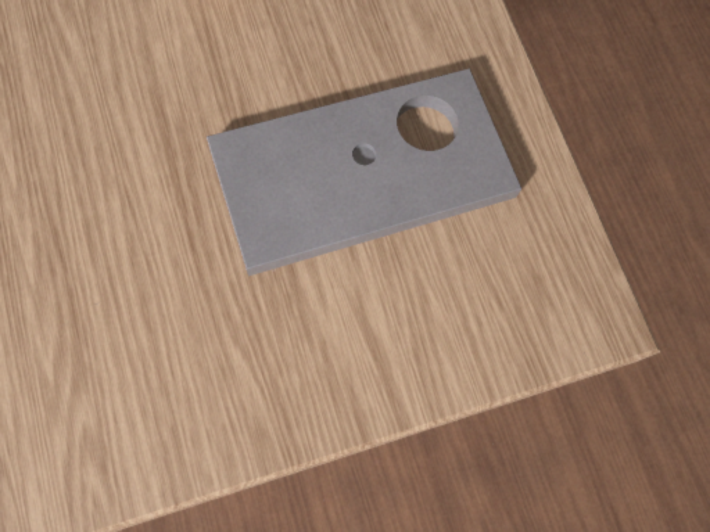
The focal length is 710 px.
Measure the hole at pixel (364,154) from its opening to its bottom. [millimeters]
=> roughly 4 mm
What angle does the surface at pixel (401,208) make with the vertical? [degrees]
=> roughly 90 degrees
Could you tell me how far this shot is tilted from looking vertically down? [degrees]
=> roughly 18 degrees
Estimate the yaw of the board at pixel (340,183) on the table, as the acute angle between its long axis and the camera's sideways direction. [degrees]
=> roughly 19 degrees
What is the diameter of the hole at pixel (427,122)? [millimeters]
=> roughly 31 mm
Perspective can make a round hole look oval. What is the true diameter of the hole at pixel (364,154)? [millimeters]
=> roughly 12 mm
